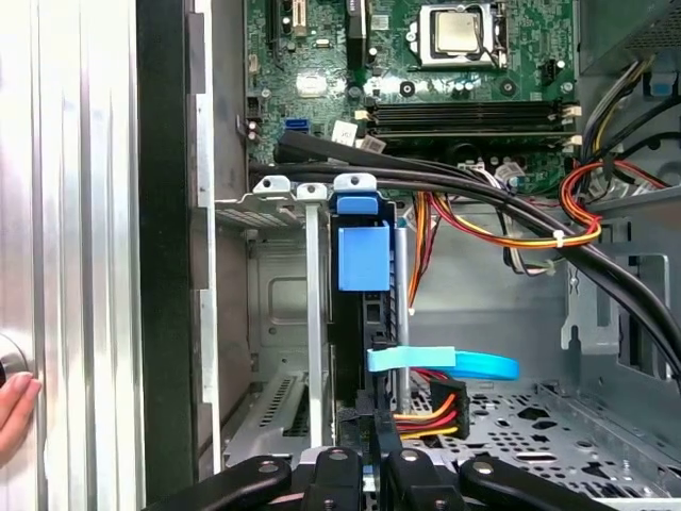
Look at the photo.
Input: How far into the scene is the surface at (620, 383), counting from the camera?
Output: 10.5 in.
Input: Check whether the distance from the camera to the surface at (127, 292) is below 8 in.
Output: No.
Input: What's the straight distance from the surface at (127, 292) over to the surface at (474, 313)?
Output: 10.8 in.
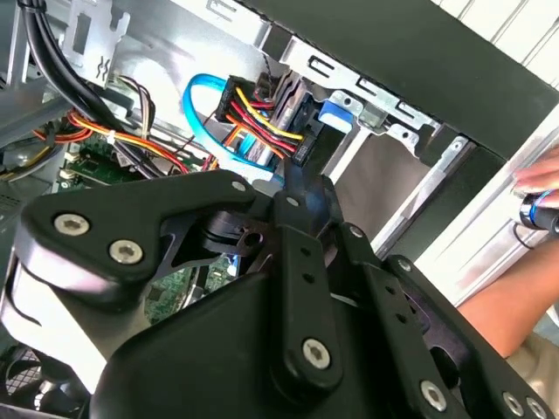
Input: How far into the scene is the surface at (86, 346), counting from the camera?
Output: 2.6 in.
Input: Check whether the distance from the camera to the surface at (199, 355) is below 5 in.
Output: Yes.
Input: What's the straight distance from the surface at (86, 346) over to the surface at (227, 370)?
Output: 1.1 in.
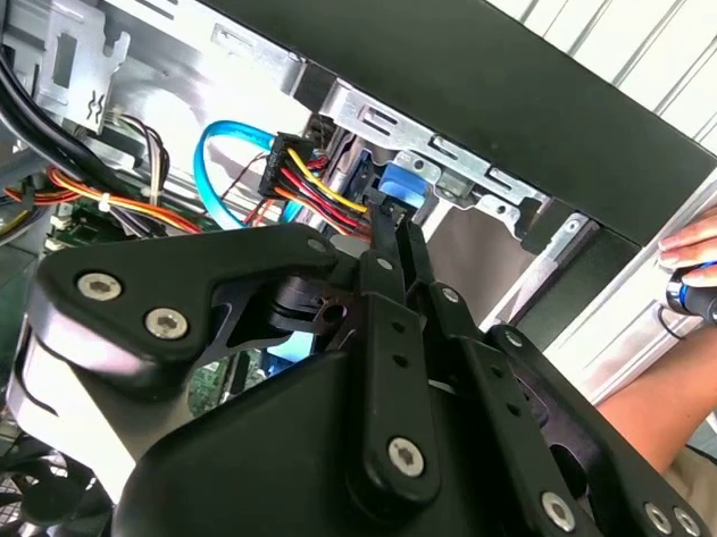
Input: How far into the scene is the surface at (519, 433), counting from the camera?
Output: 3.1 in.
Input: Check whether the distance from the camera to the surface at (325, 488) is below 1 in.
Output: No.
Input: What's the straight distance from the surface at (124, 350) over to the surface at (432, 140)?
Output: 4.3 in.
